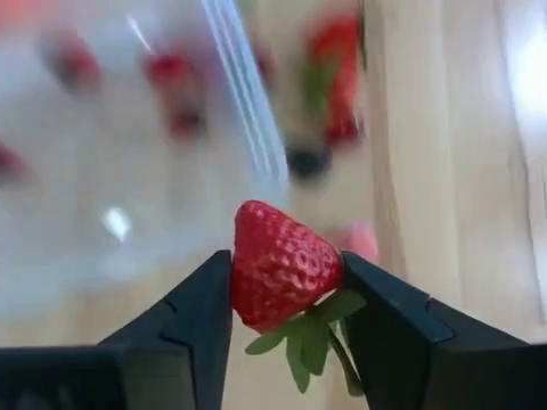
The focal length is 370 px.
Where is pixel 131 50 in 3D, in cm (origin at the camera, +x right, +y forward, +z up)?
(-8.7, 22.3, 9.5)

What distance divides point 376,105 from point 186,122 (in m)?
0.125

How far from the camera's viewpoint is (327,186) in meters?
0.232

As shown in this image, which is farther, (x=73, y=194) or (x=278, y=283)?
(x=73, y=194)

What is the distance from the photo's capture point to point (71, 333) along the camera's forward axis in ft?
0.610

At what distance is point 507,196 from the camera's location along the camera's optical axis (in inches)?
10.19

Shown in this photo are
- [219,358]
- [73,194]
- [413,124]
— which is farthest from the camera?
[413,124]

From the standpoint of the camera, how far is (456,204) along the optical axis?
0.814ft

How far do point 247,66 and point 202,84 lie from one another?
0.106 feet

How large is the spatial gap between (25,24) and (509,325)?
0.351m

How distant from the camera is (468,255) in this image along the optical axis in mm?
244

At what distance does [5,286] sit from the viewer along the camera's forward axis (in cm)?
18.4

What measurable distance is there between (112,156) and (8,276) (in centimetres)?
8.2

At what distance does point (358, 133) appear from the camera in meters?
0.241

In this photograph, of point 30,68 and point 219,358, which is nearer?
point 219,358

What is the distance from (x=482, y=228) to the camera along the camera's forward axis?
25.0 centimetres

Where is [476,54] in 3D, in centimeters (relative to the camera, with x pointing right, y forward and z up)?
(15.2, 28.1, 11.3)
